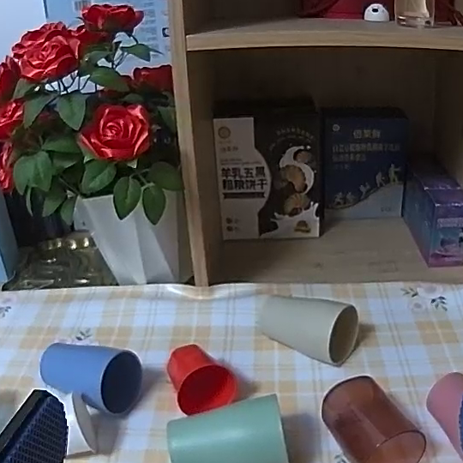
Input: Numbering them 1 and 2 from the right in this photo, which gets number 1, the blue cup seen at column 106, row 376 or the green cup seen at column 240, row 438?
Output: the green cup
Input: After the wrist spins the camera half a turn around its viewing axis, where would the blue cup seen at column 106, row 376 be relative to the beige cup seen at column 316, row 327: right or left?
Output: right
